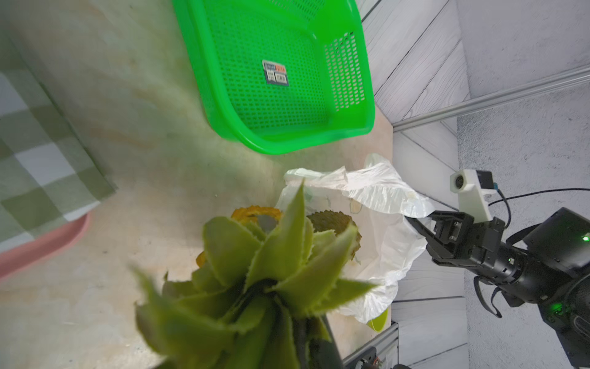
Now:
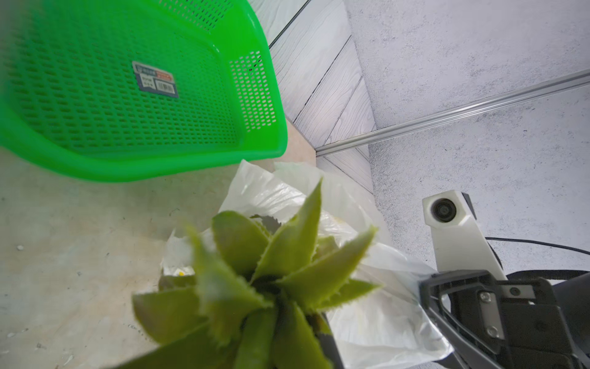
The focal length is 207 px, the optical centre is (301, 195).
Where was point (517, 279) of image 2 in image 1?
moved
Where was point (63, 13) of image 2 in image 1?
[228, 33]
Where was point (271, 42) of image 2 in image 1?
[363, 17]
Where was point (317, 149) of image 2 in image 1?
[395, 125]
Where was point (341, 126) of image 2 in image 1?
[425, 98]
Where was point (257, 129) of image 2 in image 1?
[346, 108]
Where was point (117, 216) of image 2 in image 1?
[256, 180]
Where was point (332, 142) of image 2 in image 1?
[413, 116]
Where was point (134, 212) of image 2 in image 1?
[264, 178]
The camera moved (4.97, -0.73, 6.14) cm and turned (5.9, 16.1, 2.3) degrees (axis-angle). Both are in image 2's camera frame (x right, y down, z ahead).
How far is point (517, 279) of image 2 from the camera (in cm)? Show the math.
Match in image 1: it moved, so can't triangulate
Depth: about 15.5 cm
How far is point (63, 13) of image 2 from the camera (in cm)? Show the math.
Match in image 1: (228, 33)
Lens distortion: small, but non-square pixels can throw off triangulation
Depth: about 21.3 cm
